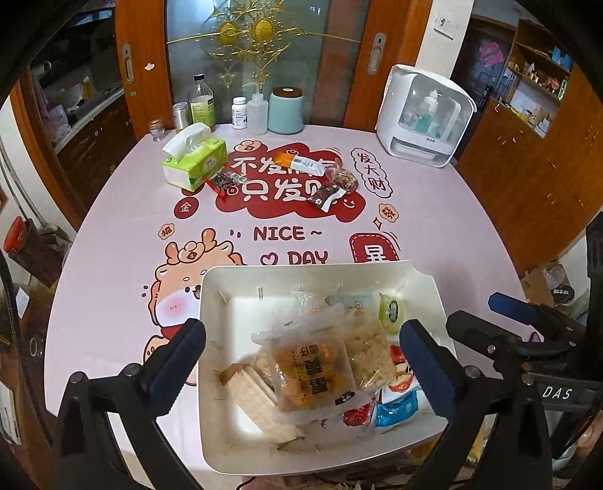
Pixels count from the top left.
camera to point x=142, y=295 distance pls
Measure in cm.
32.3 centimetres.
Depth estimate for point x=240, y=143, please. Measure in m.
0.591 metres.
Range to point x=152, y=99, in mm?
530 millimetres.
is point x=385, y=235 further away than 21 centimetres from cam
Yes.
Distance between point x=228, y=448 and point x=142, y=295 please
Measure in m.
0.275 metres.
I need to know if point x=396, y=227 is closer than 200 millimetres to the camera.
No.
